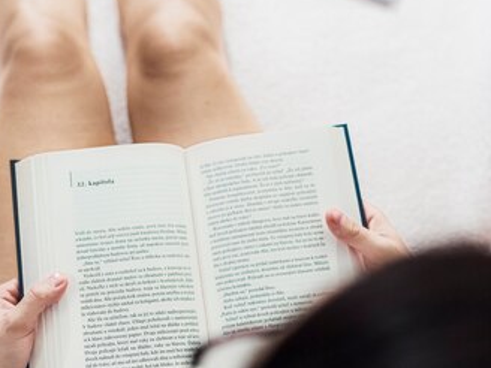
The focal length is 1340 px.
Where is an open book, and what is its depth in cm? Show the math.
Pixel: (174, 252)
Endpoints: (42, 317), (354, 171)
Size in pixels = √((354 − 42)² + (317 − 171)²) = 344 px
Actual size ≈ 30.5 cm
Distance = focal length × actual size ÷ size in pixels = 1340 × 30.5 ÷ 344 = 118.8 cm
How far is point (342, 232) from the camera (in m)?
1.18
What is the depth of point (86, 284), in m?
1.18
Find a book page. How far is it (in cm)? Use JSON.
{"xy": [116, 276], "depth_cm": 117.7}
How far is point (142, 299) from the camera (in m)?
1.17
